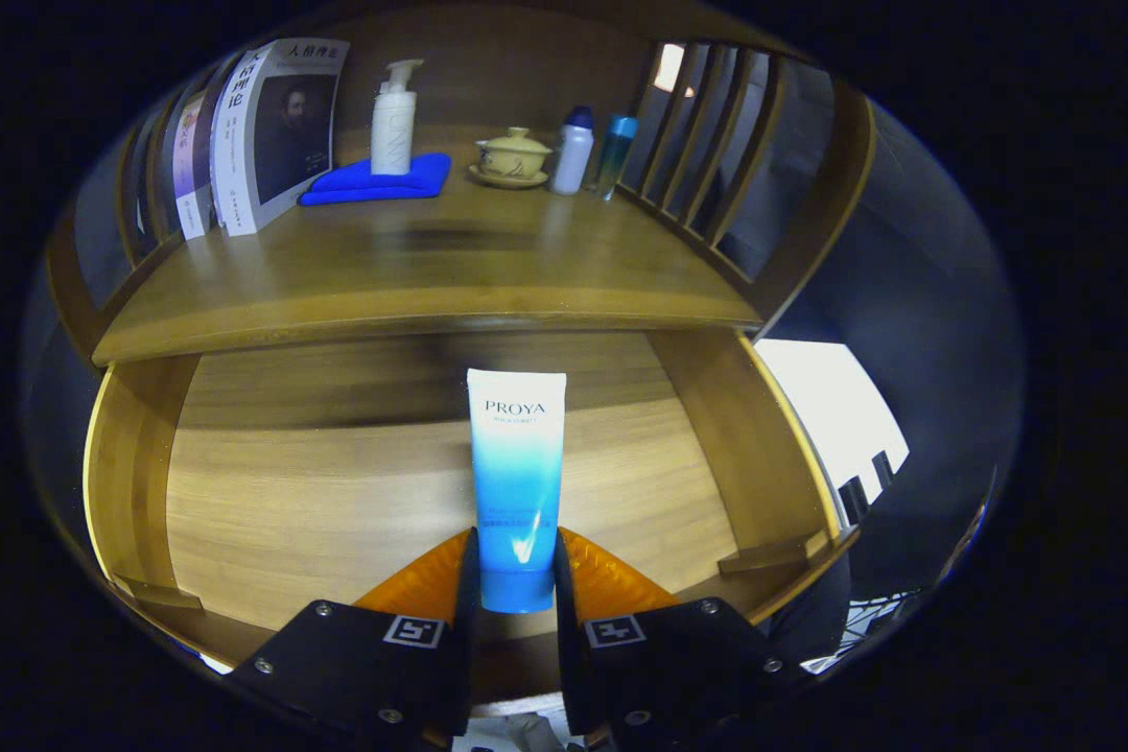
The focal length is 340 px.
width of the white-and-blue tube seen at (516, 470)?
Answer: 1.2 in.
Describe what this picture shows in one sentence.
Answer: A gripper holds a tube in front of a wooden shelf unit, with books, bottles, a cloth and a lidded cup on the upper surface.
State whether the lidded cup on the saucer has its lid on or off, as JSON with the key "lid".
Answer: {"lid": "on"}
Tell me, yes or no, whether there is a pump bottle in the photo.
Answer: Yes, there is.
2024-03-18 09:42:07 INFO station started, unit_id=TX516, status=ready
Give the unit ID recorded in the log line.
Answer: The unit ID is TX516.
